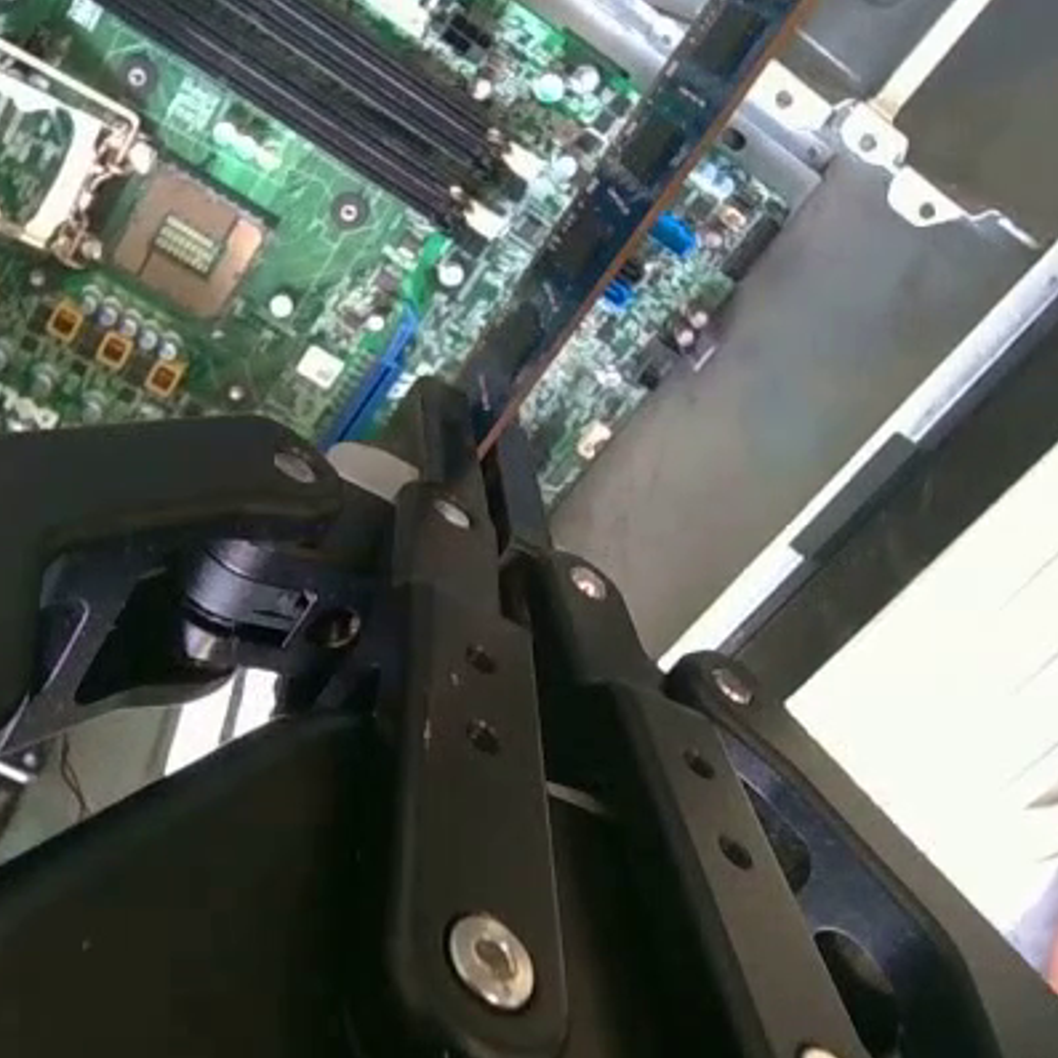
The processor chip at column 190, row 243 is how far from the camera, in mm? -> Around 343 mm.
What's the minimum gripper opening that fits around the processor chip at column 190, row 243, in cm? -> About 4 cm across.
